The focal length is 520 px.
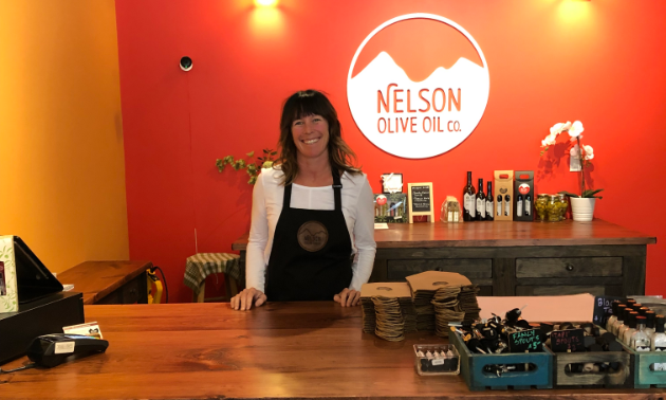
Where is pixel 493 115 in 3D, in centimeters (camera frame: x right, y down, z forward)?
(120, -63, 388)

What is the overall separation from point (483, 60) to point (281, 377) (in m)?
3.18

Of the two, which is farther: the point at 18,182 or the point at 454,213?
the point at 454,213

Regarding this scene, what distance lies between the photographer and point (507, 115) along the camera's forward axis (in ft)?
12.7

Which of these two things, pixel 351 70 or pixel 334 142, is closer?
pixel 334 142

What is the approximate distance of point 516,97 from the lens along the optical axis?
3857mm

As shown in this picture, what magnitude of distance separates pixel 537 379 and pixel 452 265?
199cm

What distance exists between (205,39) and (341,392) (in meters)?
3.28

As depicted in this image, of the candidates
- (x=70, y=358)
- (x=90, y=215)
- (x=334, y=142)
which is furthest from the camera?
(x=90, y=215)

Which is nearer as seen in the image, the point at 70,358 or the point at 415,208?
the point at 70,358

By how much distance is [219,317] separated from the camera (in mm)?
1787

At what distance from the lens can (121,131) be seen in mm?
3896

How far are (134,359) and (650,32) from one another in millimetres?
4025

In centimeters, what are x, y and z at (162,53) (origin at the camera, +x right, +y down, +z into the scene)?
(-128, -109, 388)

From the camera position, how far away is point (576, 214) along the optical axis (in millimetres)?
3777

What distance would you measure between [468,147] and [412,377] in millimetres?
2876

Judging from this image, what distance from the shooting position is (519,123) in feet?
12.7

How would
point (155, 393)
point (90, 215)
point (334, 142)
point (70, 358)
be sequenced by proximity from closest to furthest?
point (155, 393) → point (70, 358) → point (334, 142) → point (90, 215)

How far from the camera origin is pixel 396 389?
1.21m

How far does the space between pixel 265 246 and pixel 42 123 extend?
154 centimetres

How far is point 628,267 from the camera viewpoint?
3.15 m

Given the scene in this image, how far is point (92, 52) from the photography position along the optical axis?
11.4 feet

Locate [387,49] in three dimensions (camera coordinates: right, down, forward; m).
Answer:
(0.40, -1.12, 3.86)
